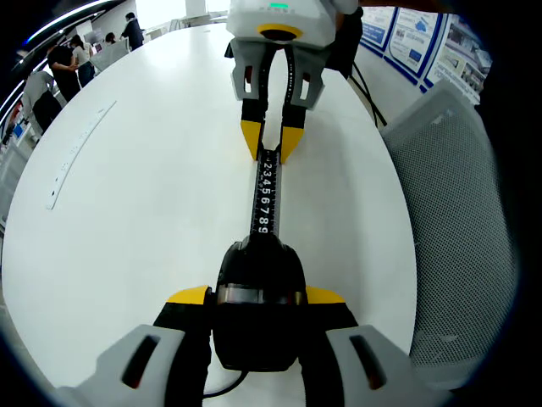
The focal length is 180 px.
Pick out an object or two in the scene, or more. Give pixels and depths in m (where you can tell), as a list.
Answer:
- black tape measure case (258, 297): 0.067 m
- grey mesh chair (461, 213)

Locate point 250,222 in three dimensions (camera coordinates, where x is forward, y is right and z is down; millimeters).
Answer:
(165, -13, 14)

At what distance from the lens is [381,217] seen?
180 mm

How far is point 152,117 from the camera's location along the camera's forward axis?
0.738 feet

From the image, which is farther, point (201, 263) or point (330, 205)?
point (330, 205)

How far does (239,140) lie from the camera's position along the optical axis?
0.684ft

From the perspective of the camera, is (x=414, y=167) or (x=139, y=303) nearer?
(x=139, y=303)

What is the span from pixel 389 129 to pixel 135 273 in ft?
1.35

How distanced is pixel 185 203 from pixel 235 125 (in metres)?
0.12

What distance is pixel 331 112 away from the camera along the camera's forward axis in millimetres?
259

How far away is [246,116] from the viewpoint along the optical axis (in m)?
0.15

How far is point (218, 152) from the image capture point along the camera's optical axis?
0.648 ft

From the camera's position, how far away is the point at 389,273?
5.99 inches

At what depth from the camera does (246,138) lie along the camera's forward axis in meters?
0.17

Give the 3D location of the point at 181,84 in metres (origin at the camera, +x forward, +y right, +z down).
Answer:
(0.275, -0.170, -0.251)

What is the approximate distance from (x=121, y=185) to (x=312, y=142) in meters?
0.25

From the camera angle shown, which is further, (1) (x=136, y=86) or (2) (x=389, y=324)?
(1) (x=136, y=86)

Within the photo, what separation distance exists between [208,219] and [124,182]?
128mm
